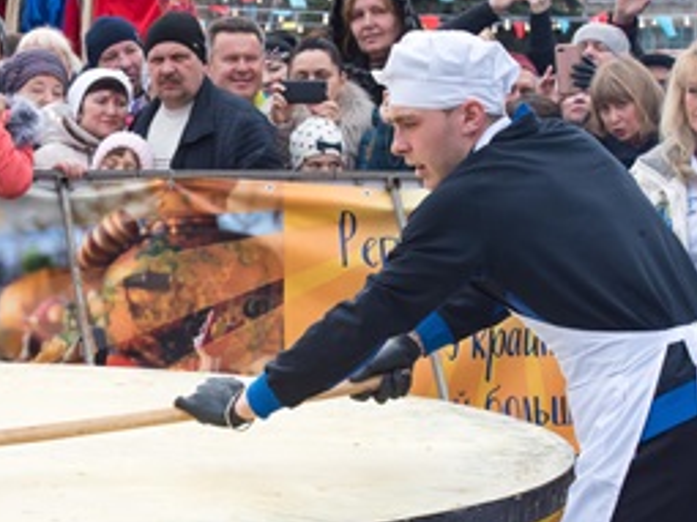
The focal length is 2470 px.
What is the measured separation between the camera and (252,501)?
15.1 feet

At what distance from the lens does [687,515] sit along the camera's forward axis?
15.9ft

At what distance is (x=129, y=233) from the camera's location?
9.11 metres

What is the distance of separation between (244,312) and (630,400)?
4420mm

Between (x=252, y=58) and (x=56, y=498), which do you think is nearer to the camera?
(x=56, y=498)

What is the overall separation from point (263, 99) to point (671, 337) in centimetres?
634

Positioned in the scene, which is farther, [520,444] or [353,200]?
[353,200]

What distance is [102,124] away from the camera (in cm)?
966

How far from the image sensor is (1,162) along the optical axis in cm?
893

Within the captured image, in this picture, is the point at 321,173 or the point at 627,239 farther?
the point at 321,173

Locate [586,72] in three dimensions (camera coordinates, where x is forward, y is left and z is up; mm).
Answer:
(10544, -997, 792)

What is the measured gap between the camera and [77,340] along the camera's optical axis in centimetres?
902

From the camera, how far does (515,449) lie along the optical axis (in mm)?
5381

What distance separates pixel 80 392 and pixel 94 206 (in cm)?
302

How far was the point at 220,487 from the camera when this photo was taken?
476cm

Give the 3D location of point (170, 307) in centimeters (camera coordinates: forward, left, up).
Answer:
(909, 65, -17)

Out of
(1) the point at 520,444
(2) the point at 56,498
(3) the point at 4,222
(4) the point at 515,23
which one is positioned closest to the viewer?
(2) the point at 56,498

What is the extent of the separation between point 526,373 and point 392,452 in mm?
4084

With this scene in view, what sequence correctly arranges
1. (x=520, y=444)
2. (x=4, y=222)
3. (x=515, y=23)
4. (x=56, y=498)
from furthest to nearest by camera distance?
1. (x=515, y=23)
2. (x=4, y=222)
3. (x=520, y=444)
4. (x=56, y=498)

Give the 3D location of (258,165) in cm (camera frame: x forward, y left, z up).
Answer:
(940, 34, 36)

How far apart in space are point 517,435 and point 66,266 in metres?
3.71

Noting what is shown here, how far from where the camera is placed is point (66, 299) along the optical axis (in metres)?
9.03

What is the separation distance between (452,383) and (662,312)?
4.41 m
